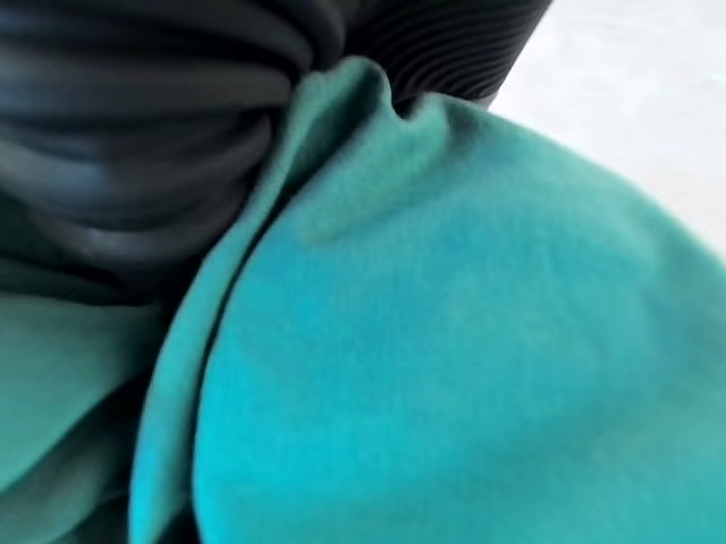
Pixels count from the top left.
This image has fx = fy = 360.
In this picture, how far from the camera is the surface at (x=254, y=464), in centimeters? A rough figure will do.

Roughly 6cm.

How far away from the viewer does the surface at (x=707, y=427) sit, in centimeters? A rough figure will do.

Roughly 7cm.

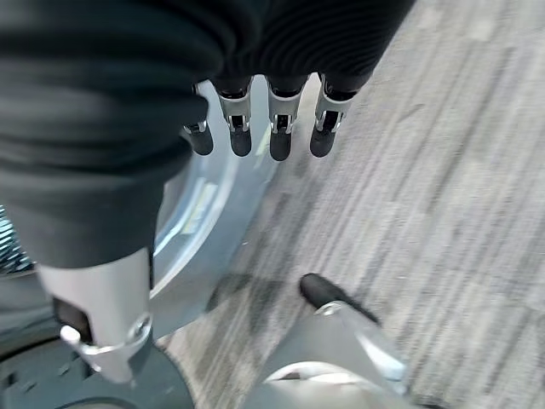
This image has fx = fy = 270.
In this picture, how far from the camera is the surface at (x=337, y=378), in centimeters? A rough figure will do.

Roughly 22cm.

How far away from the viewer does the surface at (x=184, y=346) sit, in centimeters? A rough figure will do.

Roughly 67cm.

